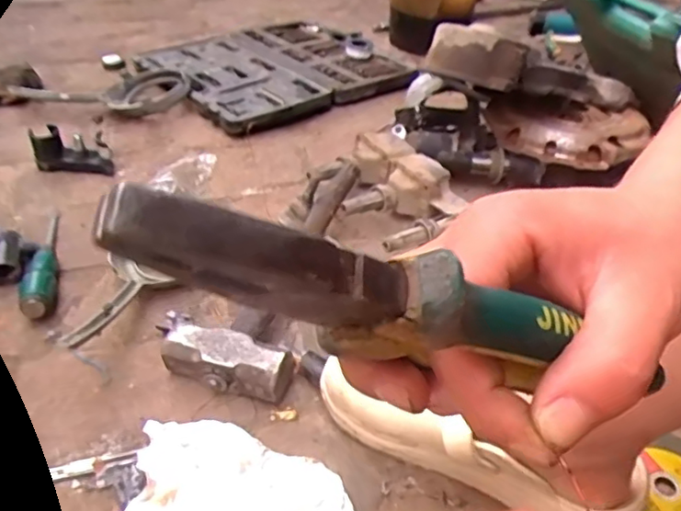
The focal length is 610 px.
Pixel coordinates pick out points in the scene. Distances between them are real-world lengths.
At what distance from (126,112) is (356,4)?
0.713m

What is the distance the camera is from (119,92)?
0.874 m

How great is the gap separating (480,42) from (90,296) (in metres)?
0.507

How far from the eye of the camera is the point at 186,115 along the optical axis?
88.6cm

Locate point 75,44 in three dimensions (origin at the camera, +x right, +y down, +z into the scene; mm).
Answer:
(-474, -378, 1092)

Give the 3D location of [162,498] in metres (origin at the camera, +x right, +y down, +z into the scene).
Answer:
(-0.128, 0.174, 0.436)

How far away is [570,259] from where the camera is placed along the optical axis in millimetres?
187

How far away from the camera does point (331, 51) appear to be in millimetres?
1077

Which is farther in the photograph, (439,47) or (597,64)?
(597,64)

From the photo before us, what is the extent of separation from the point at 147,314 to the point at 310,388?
17.7 centimetres

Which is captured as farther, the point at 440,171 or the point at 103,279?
the point at 440,171

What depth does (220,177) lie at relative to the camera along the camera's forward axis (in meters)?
0.770

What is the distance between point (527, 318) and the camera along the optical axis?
169mm

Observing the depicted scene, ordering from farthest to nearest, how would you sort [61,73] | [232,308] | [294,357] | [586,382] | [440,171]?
1. [61,73]
2. [440,171]
3. [232,308]
4. [294,357]
5. [586,382]

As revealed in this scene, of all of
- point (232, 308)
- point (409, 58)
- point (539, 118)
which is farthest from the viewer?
point (409, 58)

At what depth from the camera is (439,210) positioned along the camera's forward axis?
702mm

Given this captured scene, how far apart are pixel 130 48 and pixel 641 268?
1.118m

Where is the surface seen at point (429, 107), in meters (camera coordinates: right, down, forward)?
(0.124, -0.206, 0.848)

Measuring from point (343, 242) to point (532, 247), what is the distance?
1.723ft

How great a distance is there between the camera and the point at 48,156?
75.3 centimetres

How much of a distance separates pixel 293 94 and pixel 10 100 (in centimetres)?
39.0

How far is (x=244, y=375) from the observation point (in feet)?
1.654

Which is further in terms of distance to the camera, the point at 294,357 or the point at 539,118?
the point at 539,118
